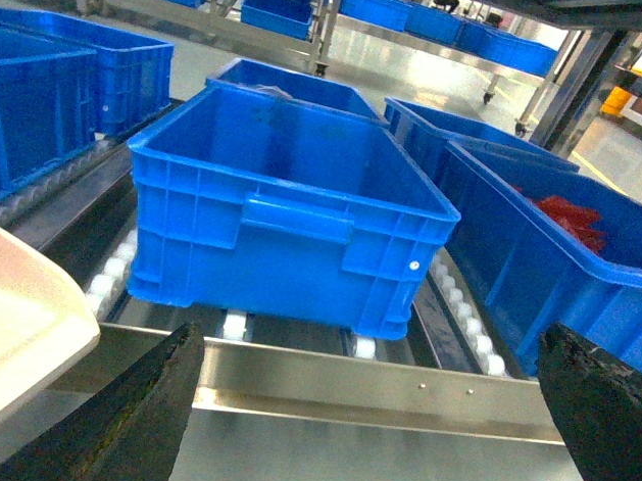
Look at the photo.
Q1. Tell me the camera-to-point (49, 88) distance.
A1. 60.3 cm.

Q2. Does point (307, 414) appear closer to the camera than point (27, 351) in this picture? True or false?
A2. false

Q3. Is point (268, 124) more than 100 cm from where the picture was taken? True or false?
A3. false

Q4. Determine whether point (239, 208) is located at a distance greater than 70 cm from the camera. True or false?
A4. false

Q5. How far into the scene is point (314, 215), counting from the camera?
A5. Its depth is about 37.0 cm.

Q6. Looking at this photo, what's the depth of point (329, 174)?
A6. 79.8 cm.

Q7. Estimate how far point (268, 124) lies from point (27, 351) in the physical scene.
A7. Close to 58.6 cm.

